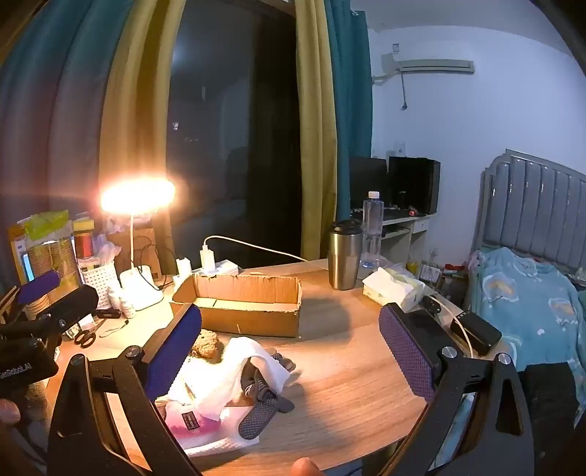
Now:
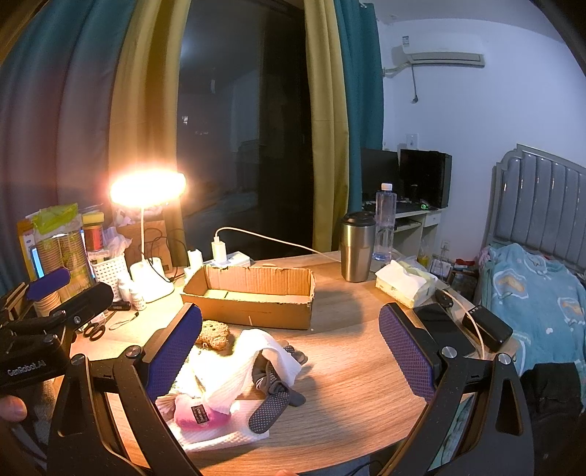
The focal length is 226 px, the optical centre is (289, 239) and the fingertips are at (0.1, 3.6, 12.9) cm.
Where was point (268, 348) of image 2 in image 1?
[256, 356]
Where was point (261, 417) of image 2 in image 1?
[250, 423]
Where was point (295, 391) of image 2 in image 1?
[283, 398]
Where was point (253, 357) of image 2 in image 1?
[241, 364]
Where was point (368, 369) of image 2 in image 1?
[355, 376]
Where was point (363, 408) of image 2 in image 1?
[351, 413]
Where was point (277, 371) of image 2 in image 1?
[265, 378]
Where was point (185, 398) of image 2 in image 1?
[176, 405]
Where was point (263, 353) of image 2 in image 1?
[252, 361]
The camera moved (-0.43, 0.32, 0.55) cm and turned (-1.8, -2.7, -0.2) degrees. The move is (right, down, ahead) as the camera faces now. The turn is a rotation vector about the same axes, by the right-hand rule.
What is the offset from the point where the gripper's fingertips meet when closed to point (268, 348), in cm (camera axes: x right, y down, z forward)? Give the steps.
In image 1: (256, 356)
Lens distortion: too large to triangulate
Depth ~ 26.2 cm
Right of the camera ~ -2.7 cm
Down from the camera ~ 13.9 cm
From the fingertips = (right, down, depth) - fingertips = (-2.7, 13.9, 26.2) - (0.1, 3.6, 12.9) = (-2.8, 10.3, 13.3) cm
Is that point where the fingertips would close? no
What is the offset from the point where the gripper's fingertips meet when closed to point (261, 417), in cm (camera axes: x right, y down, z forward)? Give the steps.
In image 1: (250, 423)
Lens distortion: too large to triangulate
Depth ~ 21.0 cm
Right of the camera ~ -3.5 cm
Down from the camera ~ 21.7 cm
From the fingertips = (right, down, depth) - fingertips = (-3.5, 21.7, 21.0) - (0.1, 3.6, 12.9) = (-3.6, 18.1, 8.1) cm
Is that point where the fingertips would close? no
